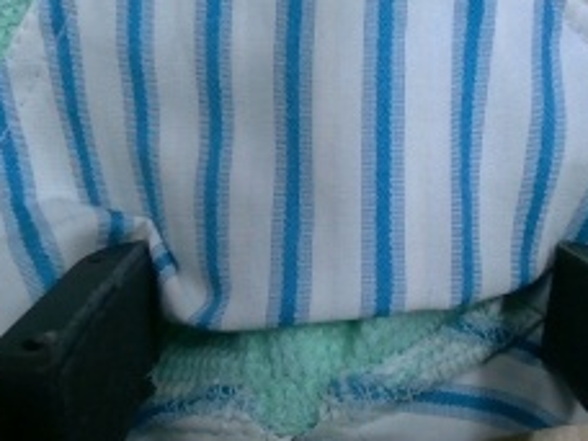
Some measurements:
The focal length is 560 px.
What's the range from the camera to point (163, 419)?
roughly 87mm
please estimate depth for point (230, 295)
roughly 86mm
What is the depth value of the folded green-and-striped cloth at (323, 127)?
roughly 82mm
What's the camera depth reading for point (101, 68)?
roughly 83mm
If I'm looking through this camera, how far away is point (488, 122)?
roughly 83mm
